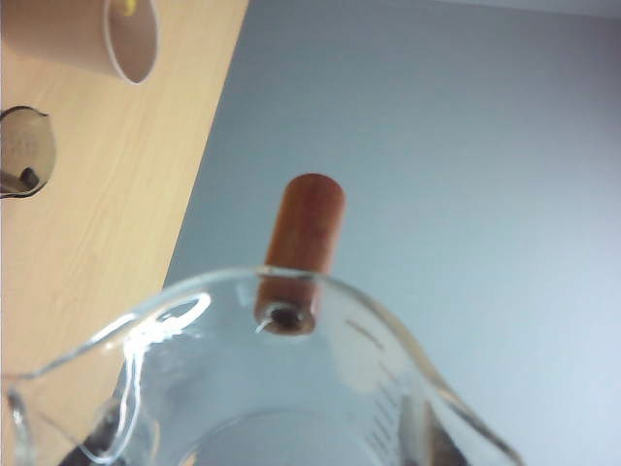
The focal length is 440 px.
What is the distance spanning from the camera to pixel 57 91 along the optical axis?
394mm

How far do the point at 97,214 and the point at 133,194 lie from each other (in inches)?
2.93

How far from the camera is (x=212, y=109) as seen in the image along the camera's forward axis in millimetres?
766

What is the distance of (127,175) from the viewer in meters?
0.53

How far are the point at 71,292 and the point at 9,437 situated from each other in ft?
0.46

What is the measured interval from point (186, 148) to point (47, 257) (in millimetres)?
316

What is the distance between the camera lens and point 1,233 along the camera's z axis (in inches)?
14.00

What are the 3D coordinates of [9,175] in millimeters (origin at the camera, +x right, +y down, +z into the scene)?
(-210, -39, 303)

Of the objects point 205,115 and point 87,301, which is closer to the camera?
point 87,301

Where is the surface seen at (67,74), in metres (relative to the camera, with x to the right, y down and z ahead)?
(-0.225, -0.143, 0.402)

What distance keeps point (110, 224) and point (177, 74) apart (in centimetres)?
23.9

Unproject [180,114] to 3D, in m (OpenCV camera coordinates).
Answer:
(-0.197, -0.172, 0.647)

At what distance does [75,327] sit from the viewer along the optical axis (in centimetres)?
47.2

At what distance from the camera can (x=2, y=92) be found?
0.34m

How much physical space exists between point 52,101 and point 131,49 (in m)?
0.09

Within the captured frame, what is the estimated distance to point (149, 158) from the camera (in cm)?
57.5

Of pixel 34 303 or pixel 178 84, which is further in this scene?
pixel 178 84

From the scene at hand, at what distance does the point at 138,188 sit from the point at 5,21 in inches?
10.22

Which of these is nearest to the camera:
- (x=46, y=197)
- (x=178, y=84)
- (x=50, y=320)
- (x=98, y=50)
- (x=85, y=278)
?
(x=98, y=50)

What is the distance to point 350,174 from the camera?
37.64 inches

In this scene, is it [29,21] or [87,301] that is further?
[87,301]

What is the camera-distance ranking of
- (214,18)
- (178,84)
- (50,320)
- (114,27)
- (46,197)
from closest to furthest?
(114,27) → (46,197) → (50,320) → (178,84) → (214,18)

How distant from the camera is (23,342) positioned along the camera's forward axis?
39.9 centimetres
